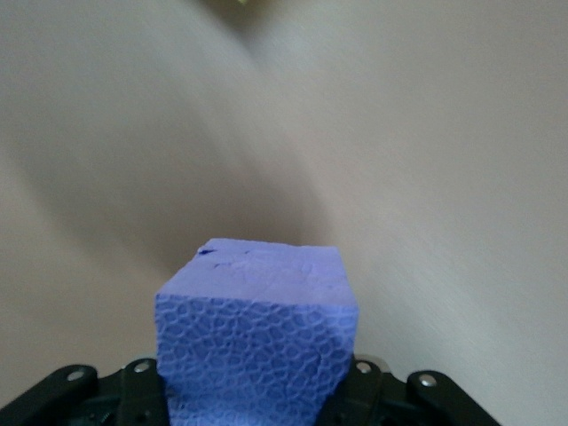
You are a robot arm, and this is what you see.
Give me the direct distance from the spot at pixel (373, 13) to the spot at pixel (153, 175). Measure in centimetres. Number only.
13.7
Compute the norm of the vector from the spot at pixel (286, 383) to the spot at pixel (379, 313). Measure in centimetres. Number only.
10.3
Which of these two is further from the camera: the spot at pixel (373, 13), the spot at pixel (234, 357)?
spot at pixel (373, 13)
Does the spot at pixel (395, 359) appear deeper in the image than the spot at pixel (286, 383)?
yes
What depth does the camera see the spot at pixel (379, 313) at in centimetres? Number only.
19.0
